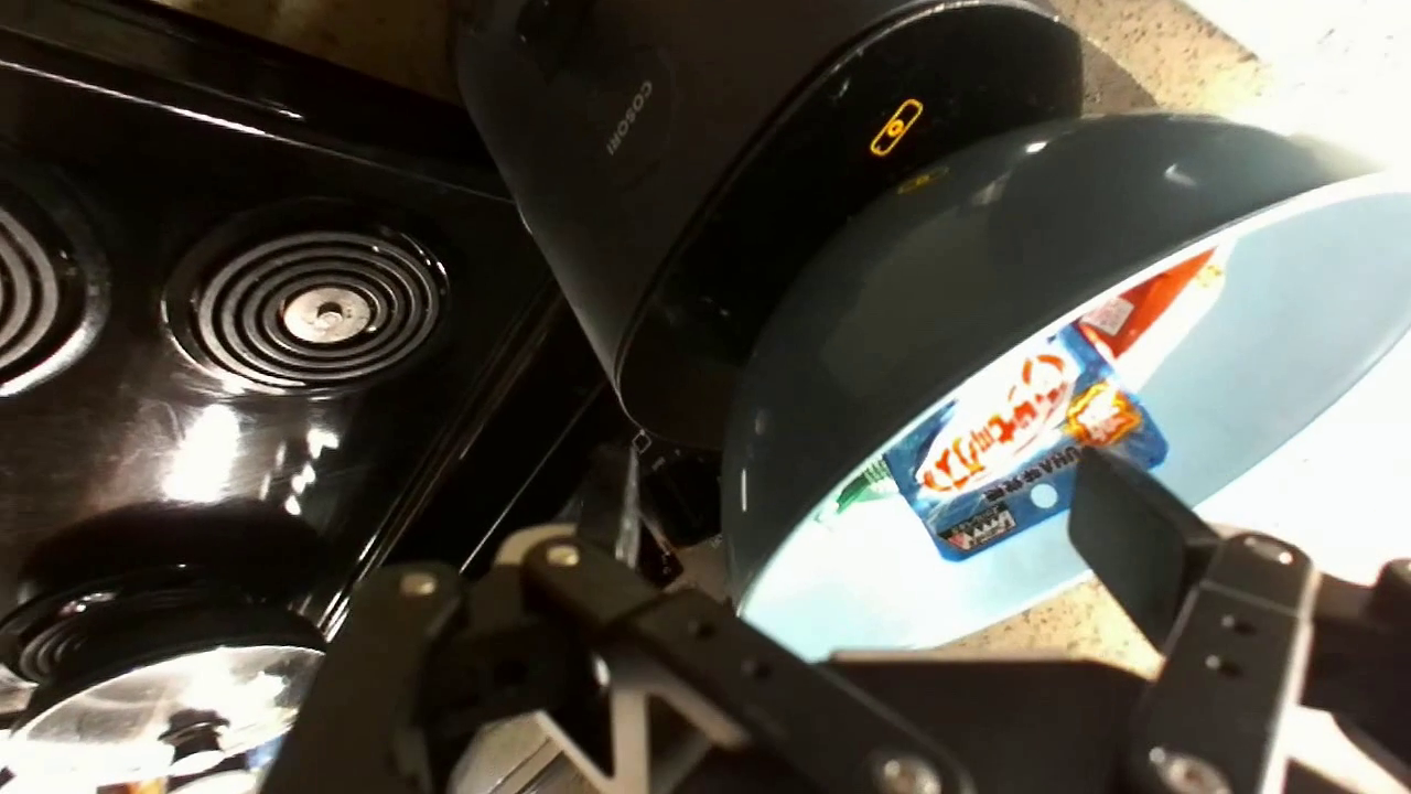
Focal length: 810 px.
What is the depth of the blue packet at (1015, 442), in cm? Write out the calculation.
Actual size ≈ 8.1 cm
Edge pixels: (904, 498), (1124, 389)
Size in the image = √((1124 - 904)² + (498 - 389)²) = 246 px
Depth = focal length × actual size / size in the image = 810 × 8.1 / 246 = 26.7 cm
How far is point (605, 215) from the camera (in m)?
0.353
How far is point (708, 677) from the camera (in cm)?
8.4
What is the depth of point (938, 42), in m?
0.284
